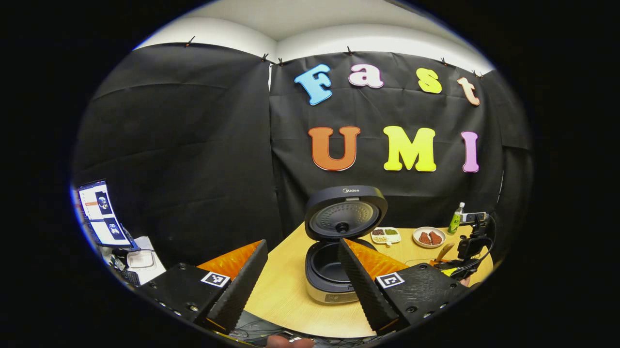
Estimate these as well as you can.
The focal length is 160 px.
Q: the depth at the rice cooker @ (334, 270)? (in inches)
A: 15.5 in
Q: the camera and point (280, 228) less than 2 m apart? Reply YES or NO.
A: YES
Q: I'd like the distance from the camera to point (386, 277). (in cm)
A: 6.3 cm
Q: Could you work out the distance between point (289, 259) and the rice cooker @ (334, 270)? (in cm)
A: 20.2 cm
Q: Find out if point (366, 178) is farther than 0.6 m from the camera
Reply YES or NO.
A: YES
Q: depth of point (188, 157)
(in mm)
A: 582 mm
